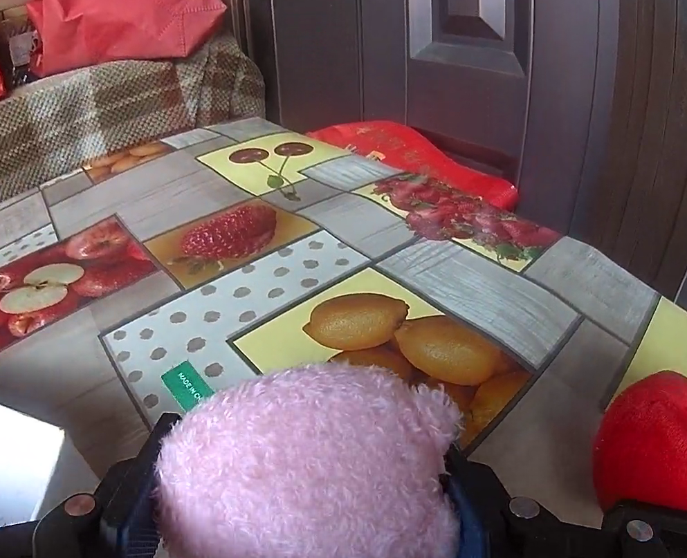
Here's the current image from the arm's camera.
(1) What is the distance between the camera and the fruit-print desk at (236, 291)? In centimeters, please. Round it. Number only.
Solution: 24
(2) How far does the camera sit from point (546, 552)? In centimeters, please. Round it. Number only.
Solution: 6
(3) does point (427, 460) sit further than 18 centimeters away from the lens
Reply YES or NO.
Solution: NO
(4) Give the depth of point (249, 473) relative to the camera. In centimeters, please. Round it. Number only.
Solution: 7
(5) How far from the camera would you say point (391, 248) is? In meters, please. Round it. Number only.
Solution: 0.27
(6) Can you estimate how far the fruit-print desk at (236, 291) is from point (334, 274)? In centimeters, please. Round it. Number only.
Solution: 6
